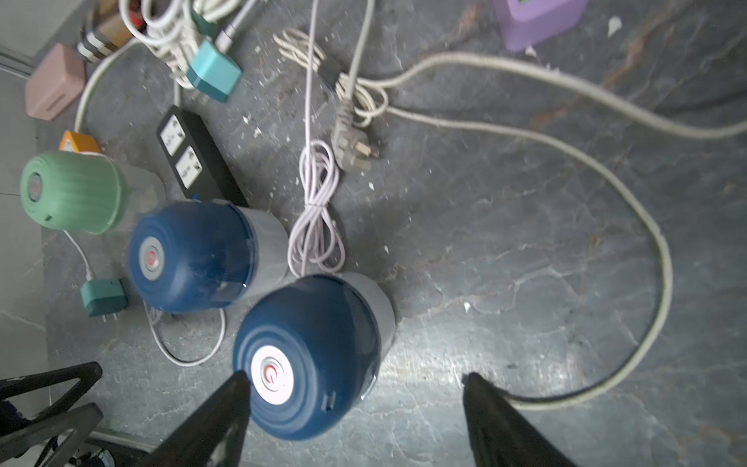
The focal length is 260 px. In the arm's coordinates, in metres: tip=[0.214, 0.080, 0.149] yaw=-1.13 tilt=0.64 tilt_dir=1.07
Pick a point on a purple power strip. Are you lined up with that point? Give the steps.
Purple power strip: pixel (530, 20)
Where the gripper would land if it went straight down: (428, 305)
Offset right in the picture ≈ 0.072 m
Offset up in the picture ≈ 0.186 m
Picture right, in the arm's axes = (cos(yaw), sin(yaw)) = (cos(-1.13), sin(-1.13)) = (0.427, -0.904)
Picture up, in the arm's axes = (-sin(yaw), cos(yaw)) = (0.904, 0.427)
Move = offset right * picture right + offset up * picture up = 0.072 * (0.427, -0.904) + 0.186 * (0.904, 0.427) = (0.199, 0.014) m
Target = tip + move = (0.214, 0.080) + (0.199, 0.014) = (0.413, 0.094) m
Length of the move = sqrt(0.199^2 + 0.014^2) = 0.199 m
Lined up (within 0.02 m)? 0.199 >= 0.02, so no
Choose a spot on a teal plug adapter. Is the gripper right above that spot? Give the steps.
Teal plug adapter: pixel (214, 73)
Where the gripper would land if it went straight down: (428, 305)
Offset right in the picture ≈ -0.226 m
Offset up in the picture ≈ 0.224 m
Picture right, in the arm's axes = (cos(yaw), sin(yaw)) = (cos(-1.13), sin(-1.13)) = (0.427, -0.904)
Picture up, in the arm's axes = (-sin(yaw), cos(yaw)) = (0.904, 0.427)
Move = offset right * picture right + offset up * picture up = -0.226 * (0.427, -0.904) + 0.224 * (0.904, 0.427) = (0.106, 0.300) m
Target = tip + move = (0.214, 0.080) + (0.106, 0.300) = (0.320, 0.380) m
Length of the move = sqrt(0.106^2 + 0.300^2) = 0.318 m
Lined up (within 0.02 m)? 0.318 >= 0.02, so no
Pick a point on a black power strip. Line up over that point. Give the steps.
Black power strip: pixel (188, 144)
Where the gripper would land if it went straight down: (428, 305)
Offset right in the picture ≈ -0.275 m
Offset up in the picture ≈ 0.158 m
Picture right, in the arm's axes = (cos(yaw), sin(yaw)) = (cos(-1.13), sin(-1.13)) = (0.427, -0.904)
Picture up, in the arm's axes = (-sin(yaw), cos(yaw)) = (0.904, 0.427)
Move = offset right * picture right + offset up * picture up = -0.275 * (0.427, -0.904) + 0.158 * (0.904, 0.427) = (0.025, 0.316) m
Target = tip + move = (0.214, 0.080) + (0.025, 0.316) = (0.239, 0.396) m
Length of the move = sqrt(0.025^2 + 0.316^2) = 0.317 m
Lined up before the move (within 0.02 m)? 0.317 >= 0.02, so no
